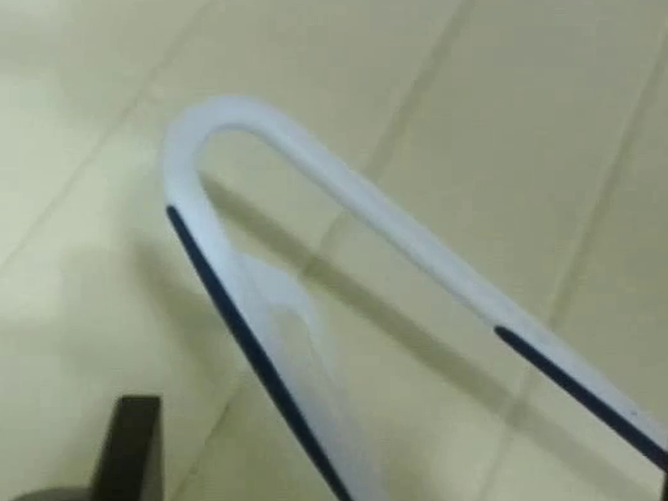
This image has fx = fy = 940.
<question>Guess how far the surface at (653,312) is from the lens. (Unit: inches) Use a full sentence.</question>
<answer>The surface at (653,312) appears at a camera distance of 14.7 in.</answer>
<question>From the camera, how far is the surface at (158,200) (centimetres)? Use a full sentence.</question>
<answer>The estimated depth of the surface at (158,200) from the camera is 31.8 cm.</answer>
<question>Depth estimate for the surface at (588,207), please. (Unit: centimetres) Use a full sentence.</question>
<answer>The surface at (588,207) has a depth from the camera of 38.5 cm.</answer>
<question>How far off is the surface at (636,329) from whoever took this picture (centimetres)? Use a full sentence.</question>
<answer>The distance between the lens and the surface at (636,329) is 36.6 cm.</answer>
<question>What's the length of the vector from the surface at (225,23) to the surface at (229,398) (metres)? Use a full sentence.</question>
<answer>Going straight from the surface at (225,23) to the surface at (229,398) covers 0.149 m.</answer>
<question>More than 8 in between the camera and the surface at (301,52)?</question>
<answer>Yes</answer>
